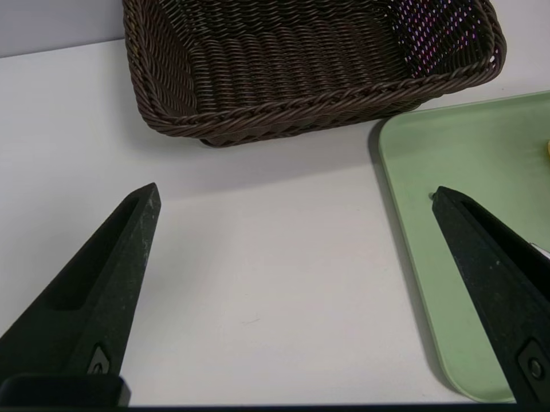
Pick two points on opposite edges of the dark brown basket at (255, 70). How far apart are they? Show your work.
Actual size ≈ 28.9 cm
Opposite edges: (131, 73), (498, 73)
Size in pixels = 498 − 131 = 367 px
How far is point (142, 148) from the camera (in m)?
0.385
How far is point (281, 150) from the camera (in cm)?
37.8
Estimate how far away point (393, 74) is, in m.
0.393
